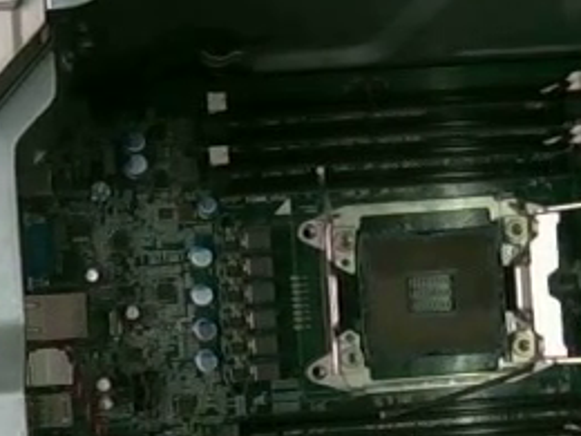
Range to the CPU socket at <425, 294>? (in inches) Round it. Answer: It's 14 inches away.
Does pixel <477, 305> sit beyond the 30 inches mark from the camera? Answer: no
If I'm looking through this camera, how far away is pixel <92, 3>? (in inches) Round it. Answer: The camera is 8 inches from pixel <92, 3>.
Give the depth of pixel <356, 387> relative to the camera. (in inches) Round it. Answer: Around 14 inches.
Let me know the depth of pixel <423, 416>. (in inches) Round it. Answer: About 14 inches from the camera.
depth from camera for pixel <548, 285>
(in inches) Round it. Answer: The depth is 14 inches.
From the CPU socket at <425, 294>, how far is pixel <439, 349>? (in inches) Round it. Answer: Roughly 1 inch.
